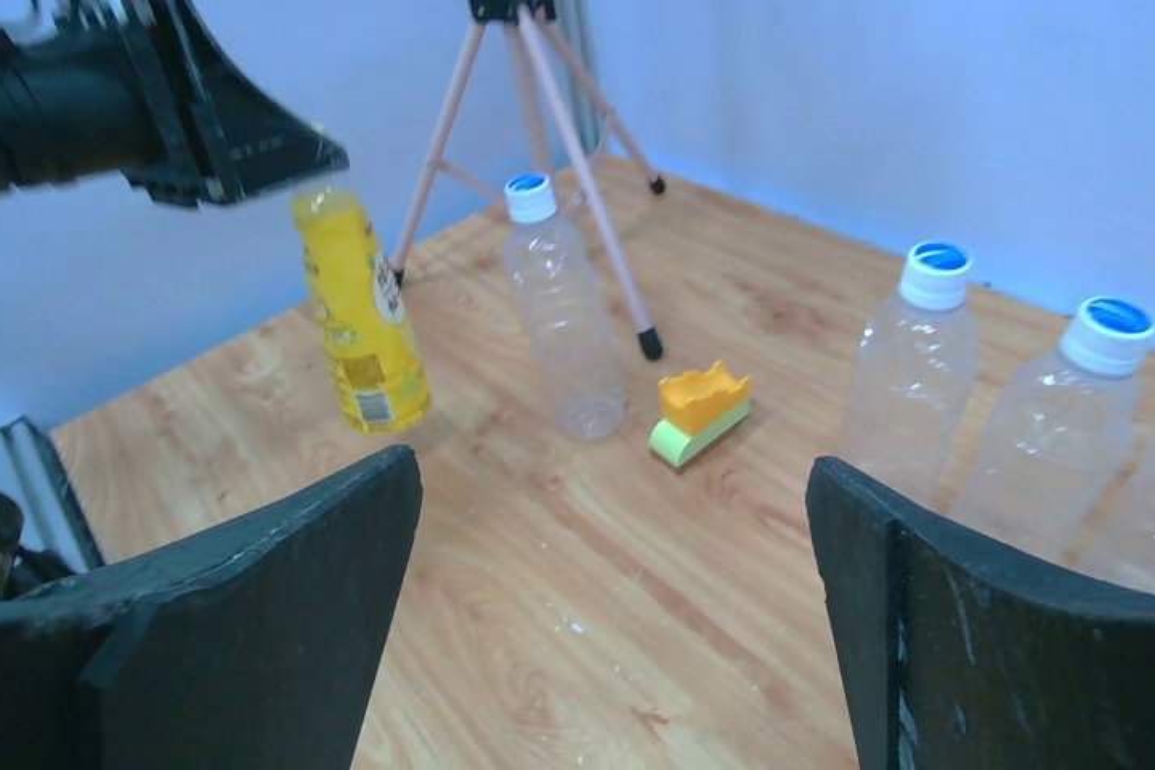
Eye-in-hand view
Q: If the slim yellow plastic bottle located at x=358, y=303 were pushed to the right in the image, would it end up nearer the photo's centre?
A: yes
Q: If the picture were gradually cropped from its left side, which of the orange-and-green block located at x=703, y=397 or the slim yellow plastic bottle located at x=358, y=303 would survive longer?
A: the orange-and-green block
